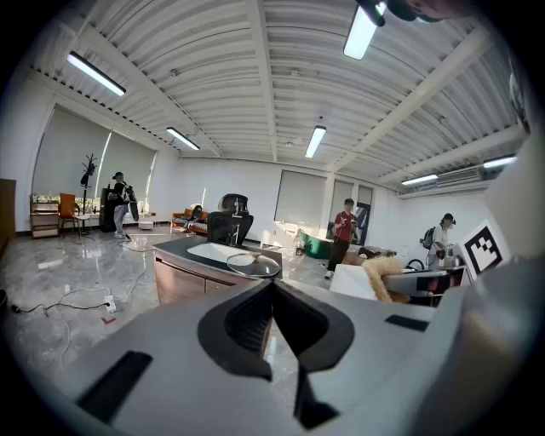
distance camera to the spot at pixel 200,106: 6.0 feet
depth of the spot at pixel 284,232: 11.9 feet
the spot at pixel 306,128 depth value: 7.5 feet
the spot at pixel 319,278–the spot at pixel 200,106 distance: 13.4 feet
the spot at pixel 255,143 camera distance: 10.8 feet
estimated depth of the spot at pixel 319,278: 7.4 feet
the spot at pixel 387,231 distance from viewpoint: 12.0 feet
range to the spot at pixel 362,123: 5.6 feet
